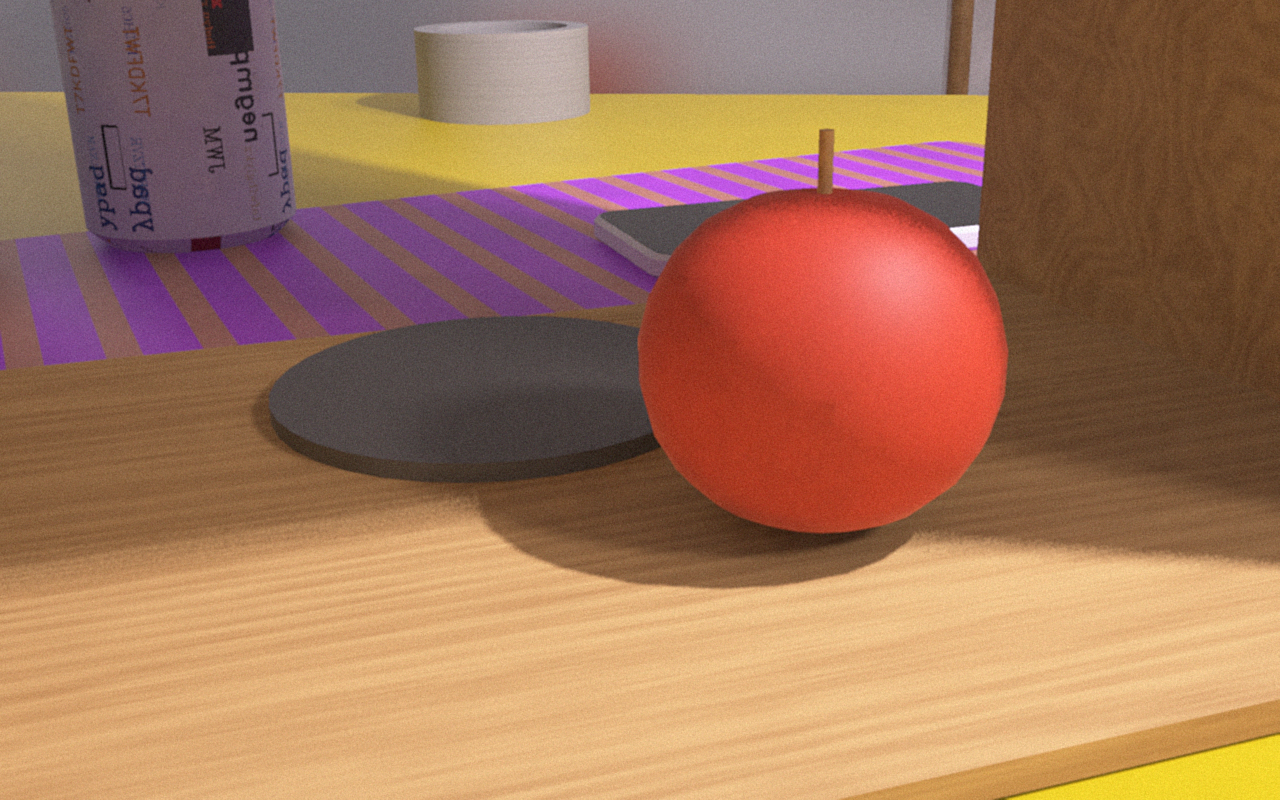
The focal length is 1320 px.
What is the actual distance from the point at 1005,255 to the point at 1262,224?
0.099 meters

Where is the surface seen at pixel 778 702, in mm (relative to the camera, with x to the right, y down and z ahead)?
(19, 41, 178)

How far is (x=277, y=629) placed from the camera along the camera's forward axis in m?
0.199

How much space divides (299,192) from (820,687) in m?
0.424

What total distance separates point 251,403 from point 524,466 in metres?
0.078

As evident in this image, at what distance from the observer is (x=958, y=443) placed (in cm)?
20.6

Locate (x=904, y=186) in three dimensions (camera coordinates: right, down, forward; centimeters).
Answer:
(10.0, -8.0, 49.7)

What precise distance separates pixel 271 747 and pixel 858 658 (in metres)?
0.081

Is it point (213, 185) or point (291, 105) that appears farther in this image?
point (291, 105)

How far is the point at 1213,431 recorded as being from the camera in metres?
0.268

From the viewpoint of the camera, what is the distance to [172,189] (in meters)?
0.436

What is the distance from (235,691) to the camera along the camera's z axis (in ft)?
0.599

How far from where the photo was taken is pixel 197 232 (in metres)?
0.443

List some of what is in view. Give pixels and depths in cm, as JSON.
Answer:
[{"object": "coaster", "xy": [469, 400], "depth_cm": 28.0}]

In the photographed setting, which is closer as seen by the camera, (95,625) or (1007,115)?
(95,625)

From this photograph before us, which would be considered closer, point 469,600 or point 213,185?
point 469,600

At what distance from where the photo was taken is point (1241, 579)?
8.22 inches

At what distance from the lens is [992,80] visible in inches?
14.68
